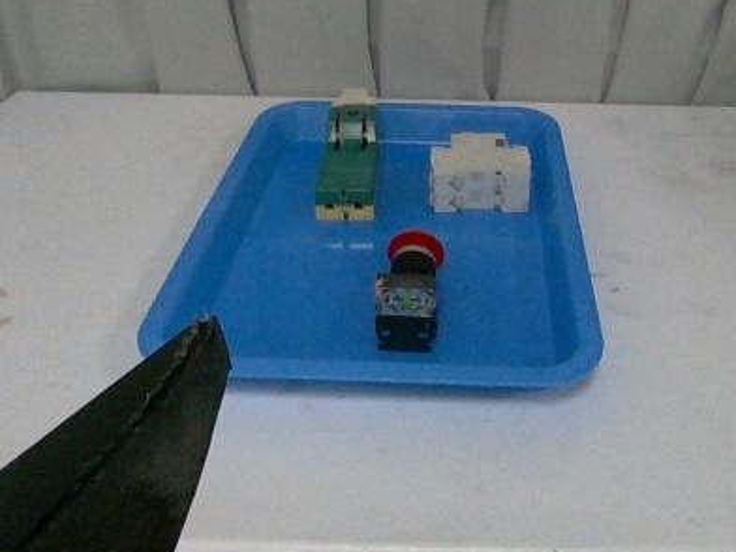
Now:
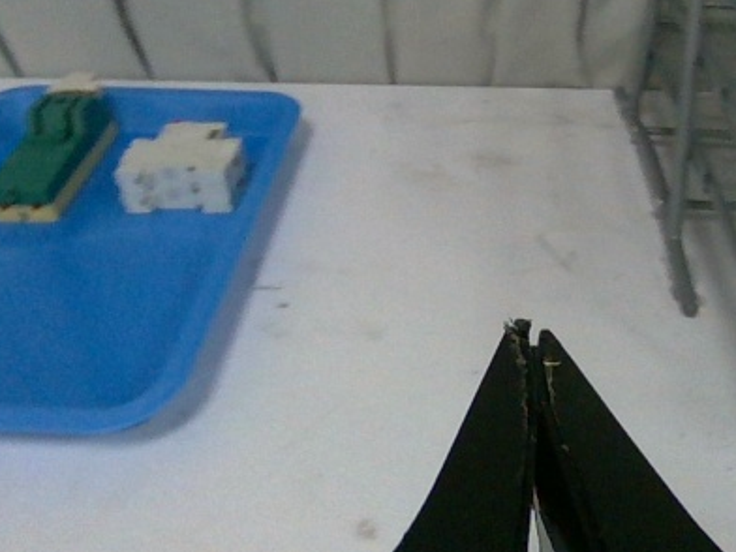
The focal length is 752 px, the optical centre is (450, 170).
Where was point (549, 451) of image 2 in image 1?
on the gripper
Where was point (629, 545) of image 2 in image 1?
on the gripper
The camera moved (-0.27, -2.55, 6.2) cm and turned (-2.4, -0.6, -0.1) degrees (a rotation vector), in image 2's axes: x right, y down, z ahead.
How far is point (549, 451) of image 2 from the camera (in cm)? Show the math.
In image 1: it moves with the camera, so can't triangulate
Depth by eye ≈ 7.8 cm
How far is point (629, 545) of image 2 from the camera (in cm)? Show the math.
In image 1: it moves with the camera, so can't triangulate
Depth by eye ≈ 6.3 cm
